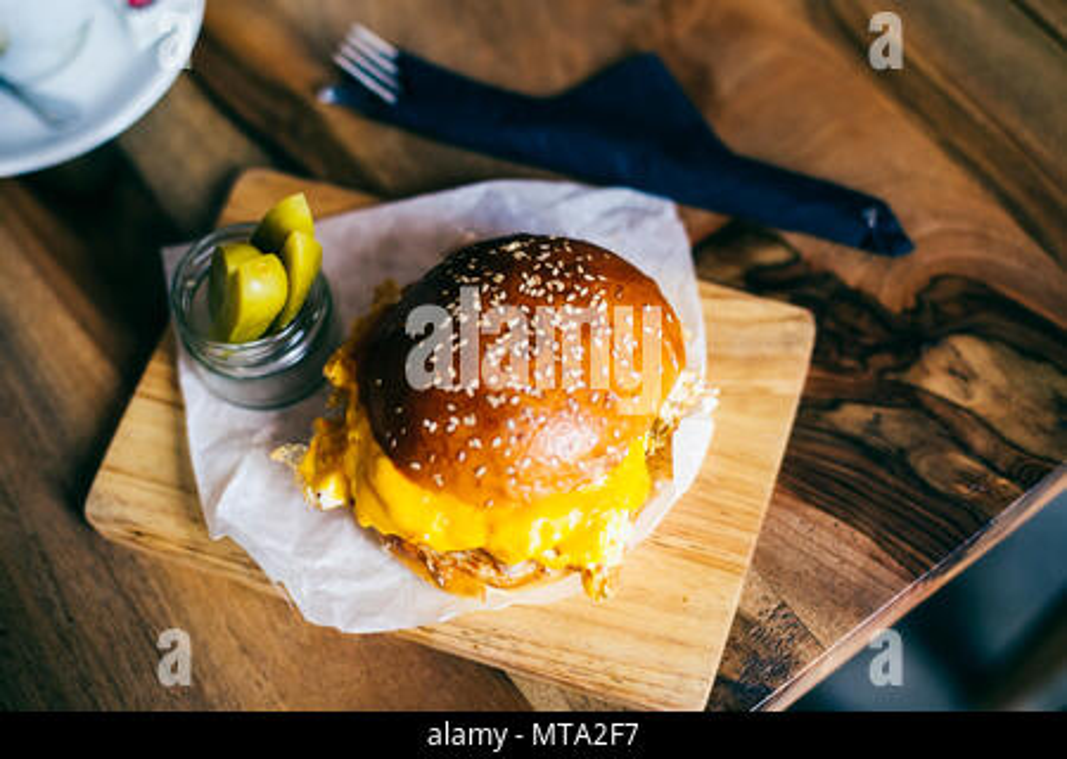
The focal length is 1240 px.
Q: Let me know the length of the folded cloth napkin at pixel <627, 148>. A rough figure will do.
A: 22 cm
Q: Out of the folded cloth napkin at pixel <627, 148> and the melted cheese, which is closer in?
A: the melted cheese
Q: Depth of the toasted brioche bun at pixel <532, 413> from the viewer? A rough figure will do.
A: 36 cm
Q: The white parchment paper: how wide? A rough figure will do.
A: 18 cm
